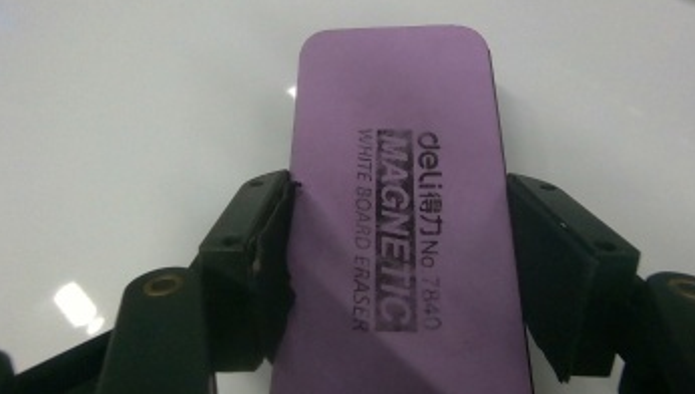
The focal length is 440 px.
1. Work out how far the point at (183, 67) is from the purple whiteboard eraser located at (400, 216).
0.109m
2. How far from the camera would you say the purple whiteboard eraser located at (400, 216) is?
0.085m
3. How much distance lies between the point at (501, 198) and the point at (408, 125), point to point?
0.024m
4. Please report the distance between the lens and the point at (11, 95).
0.155m
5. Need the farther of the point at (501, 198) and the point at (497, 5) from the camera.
The point at (497, 5)
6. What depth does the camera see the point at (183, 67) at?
0.153m
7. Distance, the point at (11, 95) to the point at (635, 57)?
0.216m
